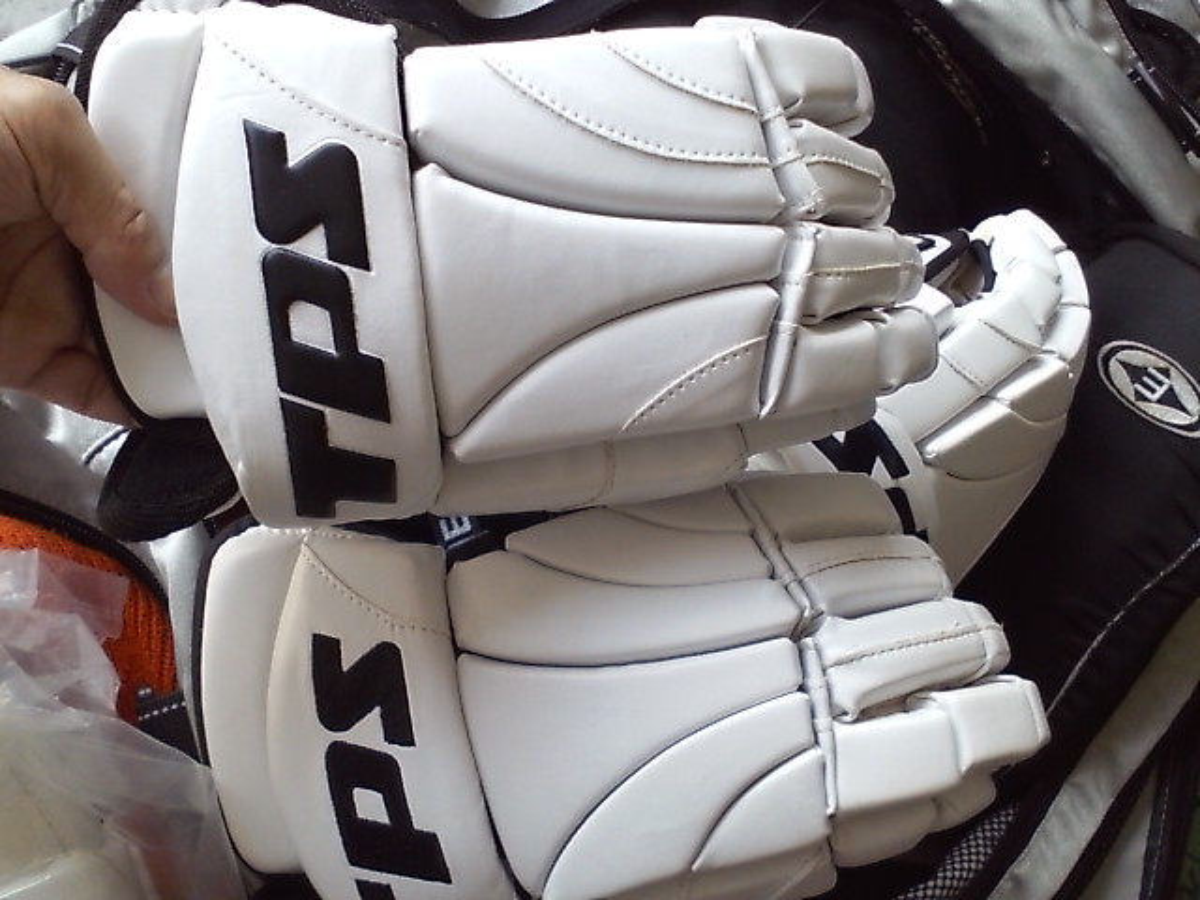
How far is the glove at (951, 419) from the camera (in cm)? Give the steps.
Opposite edges: (1033, 212), (839, 471)
Real span ≈ 18.7 cm
Span in pixels = √((1033 - 839)² + (471 - 212)²) = 324 px
Focal length ≈ 1000 px
Distance from the camera = focal length × real span / span in pixels = 1000 × 18.7 / 324 = 57.7 cm
